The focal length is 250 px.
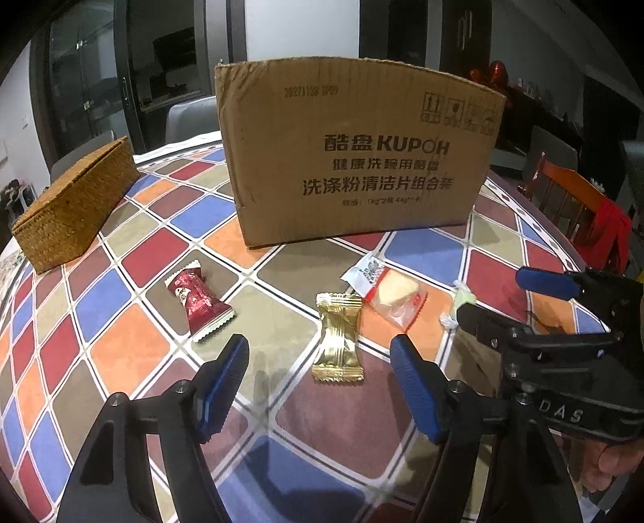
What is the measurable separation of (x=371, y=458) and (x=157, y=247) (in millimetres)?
257

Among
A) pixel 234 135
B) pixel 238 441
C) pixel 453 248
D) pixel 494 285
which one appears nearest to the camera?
pixel 238 441

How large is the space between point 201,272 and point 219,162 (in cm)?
27.1

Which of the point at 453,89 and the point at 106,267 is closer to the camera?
the point at 453,89

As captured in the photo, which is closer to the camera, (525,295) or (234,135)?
(234,135)

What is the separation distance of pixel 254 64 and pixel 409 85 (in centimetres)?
9.8

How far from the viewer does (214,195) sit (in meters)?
0.279

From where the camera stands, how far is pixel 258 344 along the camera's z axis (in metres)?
0.148

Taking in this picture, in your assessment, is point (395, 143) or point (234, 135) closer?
point (234, 135)

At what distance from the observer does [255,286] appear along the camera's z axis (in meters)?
0.180

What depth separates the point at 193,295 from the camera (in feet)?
0.497

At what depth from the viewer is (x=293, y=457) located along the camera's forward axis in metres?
0.102

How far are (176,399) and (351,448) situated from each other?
0.091 meters

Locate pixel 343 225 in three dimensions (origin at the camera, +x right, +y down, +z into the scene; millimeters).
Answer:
(20, -41, 206)

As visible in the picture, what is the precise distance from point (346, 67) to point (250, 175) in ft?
0.315

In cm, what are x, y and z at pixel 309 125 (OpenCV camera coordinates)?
(-0.6, -9.3, 13.6)

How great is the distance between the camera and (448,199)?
20.2 cm

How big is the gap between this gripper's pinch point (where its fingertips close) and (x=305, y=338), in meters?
0.024

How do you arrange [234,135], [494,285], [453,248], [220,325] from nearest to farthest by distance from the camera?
[234,135]
[220,325]
[494,285]
[453,248]

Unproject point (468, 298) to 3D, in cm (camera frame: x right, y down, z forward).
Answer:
(11.0, 1.8, 15.7)

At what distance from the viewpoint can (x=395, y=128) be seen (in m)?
0.145

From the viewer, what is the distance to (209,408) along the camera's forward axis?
0.066 meters

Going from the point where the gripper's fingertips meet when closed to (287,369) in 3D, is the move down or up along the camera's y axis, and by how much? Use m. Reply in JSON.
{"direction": "down", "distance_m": 0.022}

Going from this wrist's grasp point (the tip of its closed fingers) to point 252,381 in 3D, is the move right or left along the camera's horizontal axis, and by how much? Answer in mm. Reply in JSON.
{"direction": "left", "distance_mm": 38}

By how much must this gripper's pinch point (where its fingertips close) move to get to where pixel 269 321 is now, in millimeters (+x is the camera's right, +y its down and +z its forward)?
(-32, -3, 29)

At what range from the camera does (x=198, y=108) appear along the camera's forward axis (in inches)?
19.87

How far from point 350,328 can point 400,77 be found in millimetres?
166
